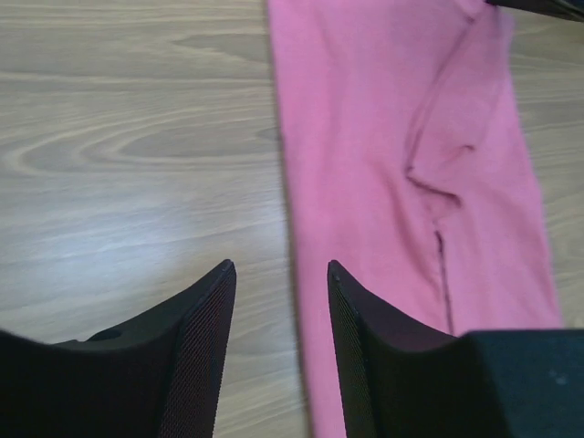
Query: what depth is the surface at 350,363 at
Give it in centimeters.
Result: Around 9.3 cm.
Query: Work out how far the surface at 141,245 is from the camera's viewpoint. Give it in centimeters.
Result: Around 23.7 cm.
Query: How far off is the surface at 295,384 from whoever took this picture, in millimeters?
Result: Around 257 mm.
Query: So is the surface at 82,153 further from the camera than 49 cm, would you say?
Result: Nope.
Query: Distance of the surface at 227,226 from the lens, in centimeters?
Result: Around 25.4 cm.
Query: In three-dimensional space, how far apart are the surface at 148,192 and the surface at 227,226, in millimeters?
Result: Around 58 mm.
